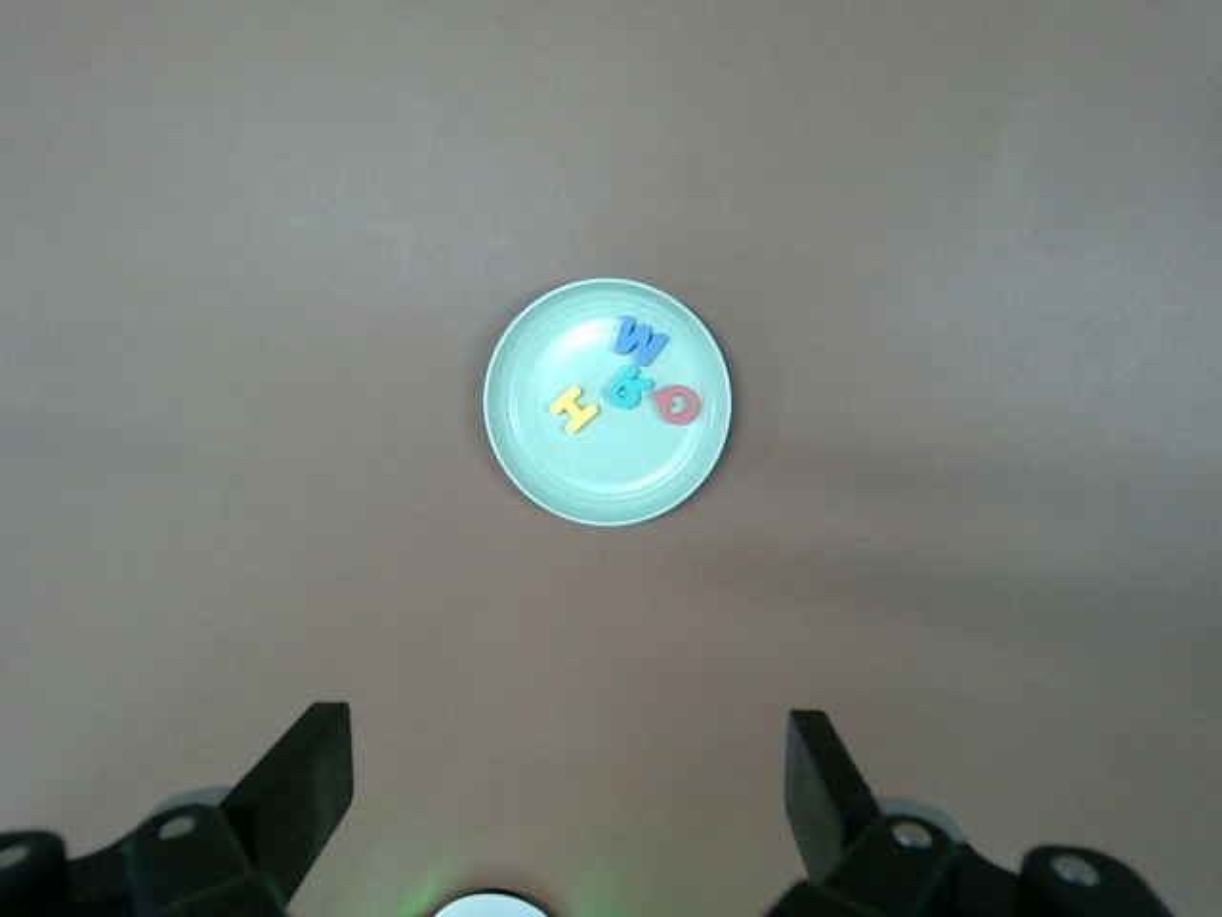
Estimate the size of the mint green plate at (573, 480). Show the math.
Actual size ~ 20.0 cm
Edges: (552, 512), (662, 292)
Size in pixels = sqrt((662 - 552)**2 + (512 - 292)**2) = 246 px
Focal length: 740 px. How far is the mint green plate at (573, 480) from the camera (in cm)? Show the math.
Depth = focal length * actual size / size in pixels = 740 * 20.0 / 246 = 60.2 cm
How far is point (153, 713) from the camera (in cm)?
69.5
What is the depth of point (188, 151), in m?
0.600
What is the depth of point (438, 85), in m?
0.582
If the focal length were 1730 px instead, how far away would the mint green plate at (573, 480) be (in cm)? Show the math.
Depth = focal length * actual size / size in pixels = 1730 * 20.0 / 246 = 140.7 cm
